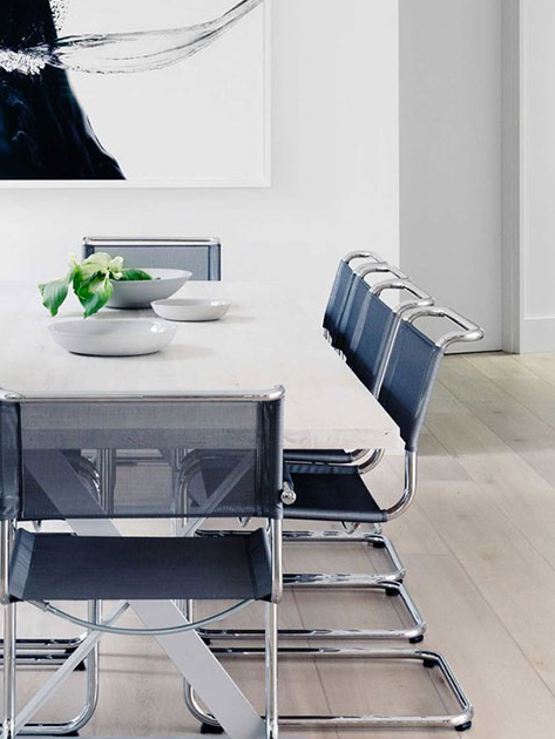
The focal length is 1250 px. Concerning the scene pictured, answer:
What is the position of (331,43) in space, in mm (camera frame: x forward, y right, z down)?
(4511, 200, -1189)

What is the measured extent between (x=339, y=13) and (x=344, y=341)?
5.29 ft

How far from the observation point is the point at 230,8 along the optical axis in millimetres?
4434

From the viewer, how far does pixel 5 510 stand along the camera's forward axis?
2.00m

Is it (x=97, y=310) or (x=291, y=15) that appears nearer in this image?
(x=97, y=310)

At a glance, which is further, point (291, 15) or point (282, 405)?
point (291, 15)

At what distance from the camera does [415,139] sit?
6.53m

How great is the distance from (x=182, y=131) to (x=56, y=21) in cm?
60

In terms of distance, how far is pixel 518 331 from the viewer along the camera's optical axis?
667 centimetres

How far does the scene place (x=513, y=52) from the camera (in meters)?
6.54

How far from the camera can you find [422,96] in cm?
651

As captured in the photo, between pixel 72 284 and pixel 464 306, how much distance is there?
414cm

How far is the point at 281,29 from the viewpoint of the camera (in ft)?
14.7

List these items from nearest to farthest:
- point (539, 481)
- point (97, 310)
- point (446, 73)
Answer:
point (97, 310), point (539, 481), point (446, 73)

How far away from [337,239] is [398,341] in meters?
1.88

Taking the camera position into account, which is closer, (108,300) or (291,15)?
(108,300)

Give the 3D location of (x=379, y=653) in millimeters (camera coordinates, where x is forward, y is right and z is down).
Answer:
(2879, 225, 631)

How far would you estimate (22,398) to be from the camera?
1907 mm

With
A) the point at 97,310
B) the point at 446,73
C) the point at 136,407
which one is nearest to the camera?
the point at 136,407

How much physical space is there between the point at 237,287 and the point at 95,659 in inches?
54.6

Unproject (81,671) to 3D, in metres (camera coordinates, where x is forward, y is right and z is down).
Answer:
(2.81, -0.43, 0.66)

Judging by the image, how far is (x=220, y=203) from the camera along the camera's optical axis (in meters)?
4.58

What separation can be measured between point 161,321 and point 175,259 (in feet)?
3.82
